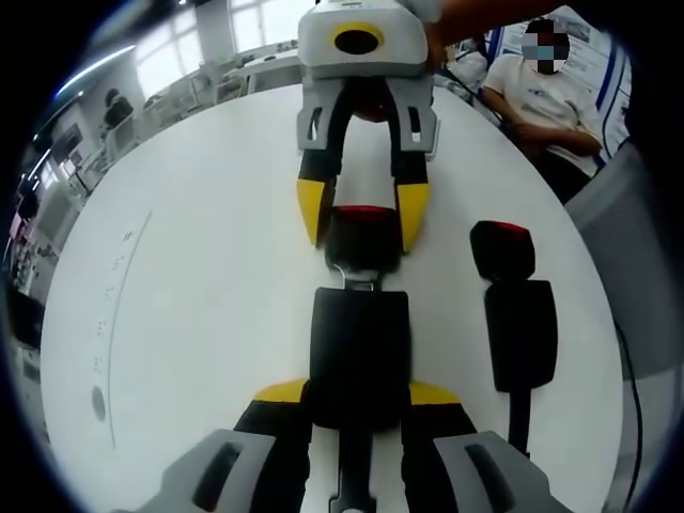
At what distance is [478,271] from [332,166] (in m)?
0.131

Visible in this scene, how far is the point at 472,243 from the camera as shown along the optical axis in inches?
6.28

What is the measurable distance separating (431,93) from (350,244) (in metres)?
0.123

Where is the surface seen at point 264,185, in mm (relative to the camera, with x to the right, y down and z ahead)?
(-86, -89, 201)

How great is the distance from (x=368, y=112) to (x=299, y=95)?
1.143 ft

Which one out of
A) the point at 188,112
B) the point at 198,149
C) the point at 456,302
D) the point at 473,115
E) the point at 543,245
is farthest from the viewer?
the point at 188,112

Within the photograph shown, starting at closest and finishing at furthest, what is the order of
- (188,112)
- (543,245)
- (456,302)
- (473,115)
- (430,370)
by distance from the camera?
1. (430,370)
2. (456,302)
3. (543,245)
4. (473,115)
5. (188,112)

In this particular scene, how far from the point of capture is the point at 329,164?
5.49 inches

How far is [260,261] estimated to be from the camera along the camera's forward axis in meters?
0.157

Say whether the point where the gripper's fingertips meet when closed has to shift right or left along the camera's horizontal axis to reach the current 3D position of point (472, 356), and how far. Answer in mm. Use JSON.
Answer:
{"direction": "right", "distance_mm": 74}

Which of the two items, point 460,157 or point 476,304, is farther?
point 460,157

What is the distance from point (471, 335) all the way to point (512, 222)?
5.17 inches

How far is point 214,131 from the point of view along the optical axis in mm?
300

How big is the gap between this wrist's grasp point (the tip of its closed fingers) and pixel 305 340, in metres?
0.039

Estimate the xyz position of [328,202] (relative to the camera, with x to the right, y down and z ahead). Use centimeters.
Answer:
(-1.6, -5.2, 15.6)

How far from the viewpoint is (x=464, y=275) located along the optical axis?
151 millimetres

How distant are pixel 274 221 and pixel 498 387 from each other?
0.207 m

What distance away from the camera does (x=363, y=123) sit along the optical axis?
27.0 centimetres

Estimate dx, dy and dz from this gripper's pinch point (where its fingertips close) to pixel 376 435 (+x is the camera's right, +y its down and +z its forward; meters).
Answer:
(0.011, 0.031, -0.014)

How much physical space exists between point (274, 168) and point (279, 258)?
0.122 m

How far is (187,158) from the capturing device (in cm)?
25.6

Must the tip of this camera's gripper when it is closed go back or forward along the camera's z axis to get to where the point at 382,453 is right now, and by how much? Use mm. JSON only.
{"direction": "back", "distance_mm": 20}

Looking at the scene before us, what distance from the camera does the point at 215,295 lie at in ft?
0.470

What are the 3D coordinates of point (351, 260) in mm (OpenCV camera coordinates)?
(0, -9, 139)

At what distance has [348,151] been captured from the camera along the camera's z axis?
22.8 cm
